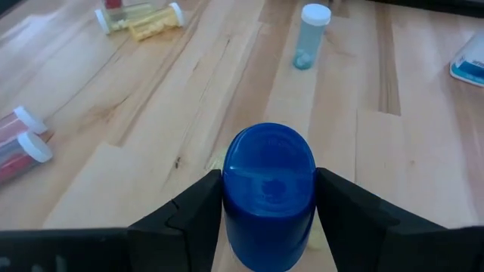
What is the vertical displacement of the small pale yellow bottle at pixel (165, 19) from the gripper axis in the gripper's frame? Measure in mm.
Around 91mm up, I think.
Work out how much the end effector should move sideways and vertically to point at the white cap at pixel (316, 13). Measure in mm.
About 57mm right and 87mm up.
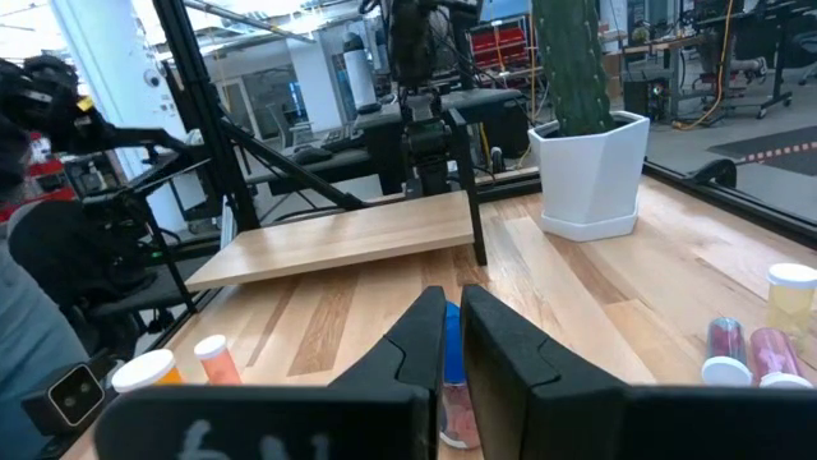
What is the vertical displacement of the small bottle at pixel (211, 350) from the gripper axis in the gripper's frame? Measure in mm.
Around 175mm down, I think.
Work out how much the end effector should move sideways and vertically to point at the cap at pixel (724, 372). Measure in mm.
About 203mm right and 132mm down.
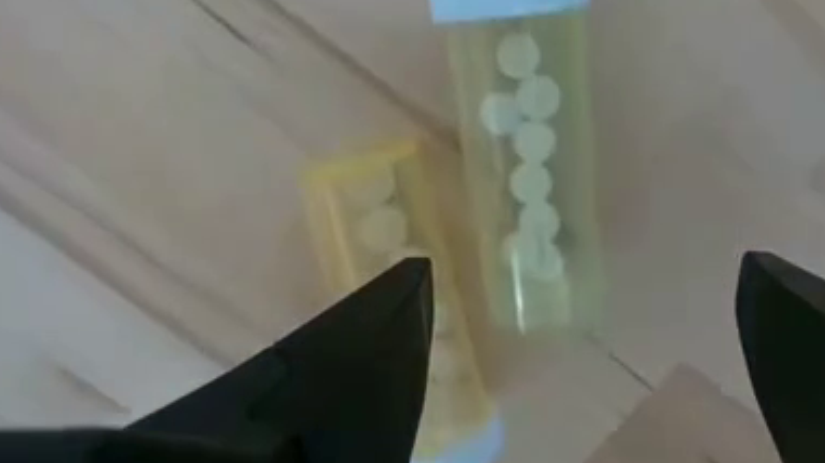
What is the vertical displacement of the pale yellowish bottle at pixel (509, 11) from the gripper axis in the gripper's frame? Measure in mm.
Around 39mm up, I think.
